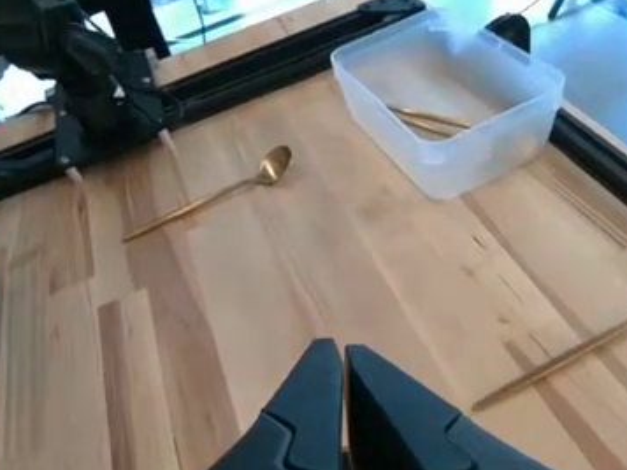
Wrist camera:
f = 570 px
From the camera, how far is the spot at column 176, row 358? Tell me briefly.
The camera is separated from the spot at column 176, row 358 by 417 mm.

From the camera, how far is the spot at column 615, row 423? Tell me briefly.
The camera is separated from the spot at column 615, row 423 by 317 mm.

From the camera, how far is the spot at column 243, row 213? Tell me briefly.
The camera is separated from the spot at column 243, row 213 by 517 mm.

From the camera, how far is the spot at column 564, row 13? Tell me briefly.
The camera is separated from the spot at column 564, row 13 by 2252 mm.

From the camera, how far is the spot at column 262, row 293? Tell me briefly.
The camera is separated from the spot at column 262, row 293 by 444 mm.

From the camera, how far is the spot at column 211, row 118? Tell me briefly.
The camera is separated from the spot at column 211, row 118 by 642 mm.

